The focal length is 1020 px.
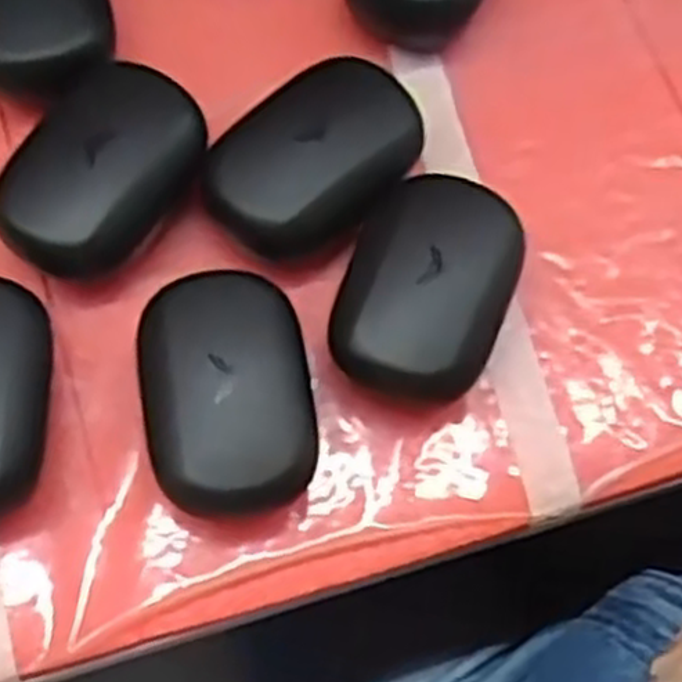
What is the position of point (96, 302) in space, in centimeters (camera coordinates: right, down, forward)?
(-9.3, -1.4, 38.1)

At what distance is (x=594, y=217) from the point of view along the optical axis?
1.343ft

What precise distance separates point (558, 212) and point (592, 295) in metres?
0.036

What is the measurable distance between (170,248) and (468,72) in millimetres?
144

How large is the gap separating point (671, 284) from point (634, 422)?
60 millimetres

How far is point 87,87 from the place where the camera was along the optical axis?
377 millimetres

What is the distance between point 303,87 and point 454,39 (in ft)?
0.266

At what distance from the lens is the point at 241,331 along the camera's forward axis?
1.131 ft

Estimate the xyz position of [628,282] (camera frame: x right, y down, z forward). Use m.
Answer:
(0.110, -0.021, 0.401)

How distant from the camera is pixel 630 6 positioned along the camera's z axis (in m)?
0.446

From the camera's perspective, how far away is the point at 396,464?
14.40 inches

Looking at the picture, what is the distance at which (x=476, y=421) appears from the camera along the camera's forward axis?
1.215 feet

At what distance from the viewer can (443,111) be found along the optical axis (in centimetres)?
41.5

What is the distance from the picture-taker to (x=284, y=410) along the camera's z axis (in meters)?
0.340

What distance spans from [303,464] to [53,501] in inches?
3.59

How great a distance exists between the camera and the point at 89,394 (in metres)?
0.365

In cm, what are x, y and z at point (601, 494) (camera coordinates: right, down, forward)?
(9.3, 5.6, 36.8)
